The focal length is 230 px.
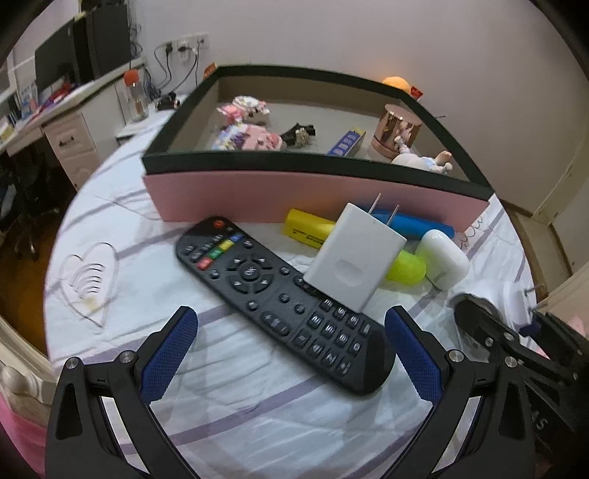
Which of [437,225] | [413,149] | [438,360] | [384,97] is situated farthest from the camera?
[384,97]

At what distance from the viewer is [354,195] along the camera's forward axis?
14.4 centimetres

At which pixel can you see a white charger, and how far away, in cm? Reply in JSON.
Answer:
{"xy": [355, 258], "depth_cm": 11.8}

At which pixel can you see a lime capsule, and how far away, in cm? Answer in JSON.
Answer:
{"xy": [407, 267], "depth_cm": 13.6}

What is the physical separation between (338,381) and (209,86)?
312mm

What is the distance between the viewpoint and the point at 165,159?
11.5 centimetres

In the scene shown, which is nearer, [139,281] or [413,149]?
[139,281]

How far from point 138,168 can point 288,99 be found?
8.93 inches

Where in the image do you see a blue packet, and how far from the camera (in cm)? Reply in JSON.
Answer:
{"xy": [348, 142], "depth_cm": 19.6}

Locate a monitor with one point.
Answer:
(74,48)

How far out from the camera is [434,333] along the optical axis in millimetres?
125

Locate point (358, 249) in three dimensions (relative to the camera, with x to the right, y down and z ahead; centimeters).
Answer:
(3.7, 0.4, 11.7)

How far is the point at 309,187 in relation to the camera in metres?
0.137

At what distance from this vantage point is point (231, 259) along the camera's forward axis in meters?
0.132

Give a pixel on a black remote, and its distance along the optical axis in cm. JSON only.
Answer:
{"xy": [284, 299], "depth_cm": 12.0}

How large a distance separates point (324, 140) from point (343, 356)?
21.4 centimetres

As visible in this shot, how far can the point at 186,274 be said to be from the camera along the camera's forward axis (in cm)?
13.3

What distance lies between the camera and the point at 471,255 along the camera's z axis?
0.548 ft

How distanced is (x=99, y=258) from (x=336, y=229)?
0.563 feet

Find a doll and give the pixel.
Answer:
(423, 160)

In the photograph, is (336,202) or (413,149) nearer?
(336,202)

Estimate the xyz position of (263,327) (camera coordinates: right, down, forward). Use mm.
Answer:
(-13, 44, 111)

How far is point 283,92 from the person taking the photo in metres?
0.278
